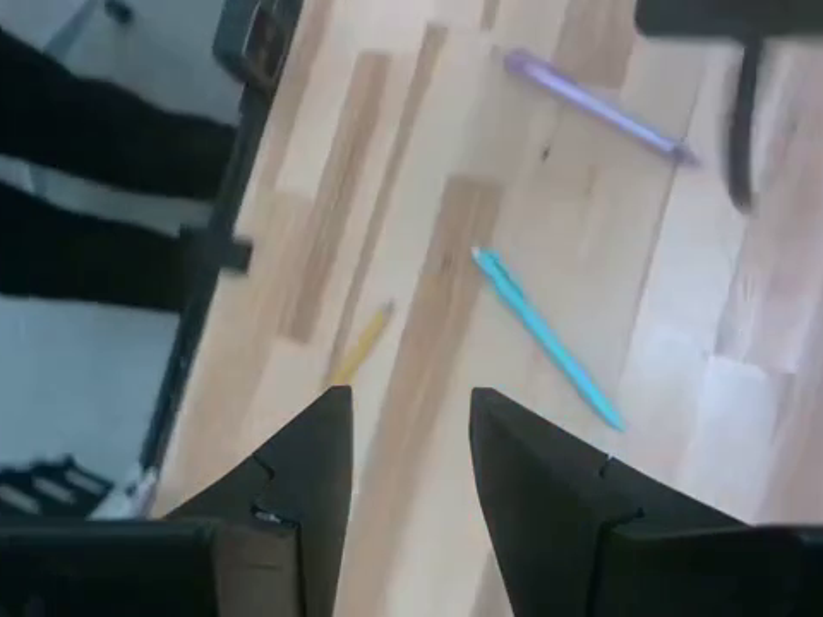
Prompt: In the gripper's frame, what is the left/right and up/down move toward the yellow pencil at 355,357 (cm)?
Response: 1 cm to the left; 10 cm down.

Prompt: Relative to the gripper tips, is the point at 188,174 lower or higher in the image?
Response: Higher.

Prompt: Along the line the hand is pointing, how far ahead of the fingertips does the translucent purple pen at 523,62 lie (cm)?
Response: 30 cm.

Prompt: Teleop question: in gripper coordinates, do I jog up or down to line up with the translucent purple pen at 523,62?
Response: Up.

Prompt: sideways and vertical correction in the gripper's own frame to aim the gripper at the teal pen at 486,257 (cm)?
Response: 7 cm to the right; 4 cm down.

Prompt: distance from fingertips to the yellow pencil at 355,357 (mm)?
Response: 264 mm.

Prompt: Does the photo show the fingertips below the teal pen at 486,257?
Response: Yes.

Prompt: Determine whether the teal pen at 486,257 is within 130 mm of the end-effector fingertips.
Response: No.

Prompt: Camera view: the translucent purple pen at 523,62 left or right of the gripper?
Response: Right.

